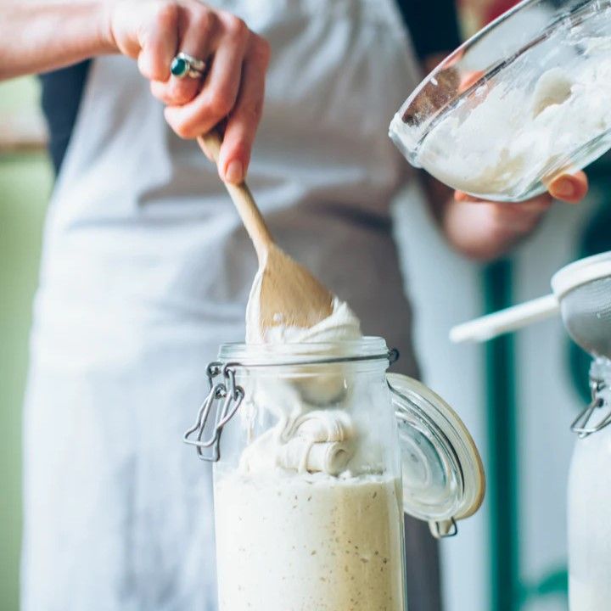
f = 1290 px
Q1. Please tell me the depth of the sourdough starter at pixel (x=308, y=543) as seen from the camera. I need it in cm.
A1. around 70 centimetres

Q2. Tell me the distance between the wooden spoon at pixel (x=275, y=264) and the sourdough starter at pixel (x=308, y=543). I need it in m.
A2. around 0.17 metres

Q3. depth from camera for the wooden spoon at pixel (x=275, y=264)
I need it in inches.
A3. around 31 inches

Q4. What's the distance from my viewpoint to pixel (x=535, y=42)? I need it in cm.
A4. around 70 centimetres

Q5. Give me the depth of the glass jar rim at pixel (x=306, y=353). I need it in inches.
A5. around 28 inches

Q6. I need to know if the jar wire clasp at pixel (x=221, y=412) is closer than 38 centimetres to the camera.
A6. no

